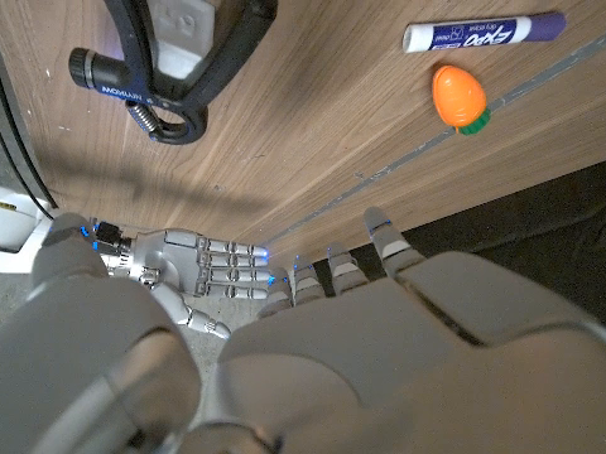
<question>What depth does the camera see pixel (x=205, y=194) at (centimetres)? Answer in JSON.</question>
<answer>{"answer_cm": 49}</answer>
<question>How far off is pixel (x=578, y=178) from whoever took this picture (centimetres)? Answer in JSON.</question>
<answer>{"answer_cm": 50}</answer>
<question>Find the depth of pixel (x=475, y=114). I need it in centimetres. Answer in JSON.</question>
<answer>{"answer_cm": 30}</answer>
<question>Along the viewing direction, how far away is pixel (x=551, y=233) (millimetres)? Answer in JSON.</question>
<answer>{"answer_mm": 508}</answer>
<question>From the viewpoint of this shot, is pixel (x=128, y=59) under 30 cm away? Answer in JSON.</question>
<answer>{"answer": true}</answer>
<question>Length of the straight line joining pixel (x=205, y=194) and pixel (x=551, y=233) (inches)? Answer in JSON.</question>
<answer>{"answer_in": 23}</answer>
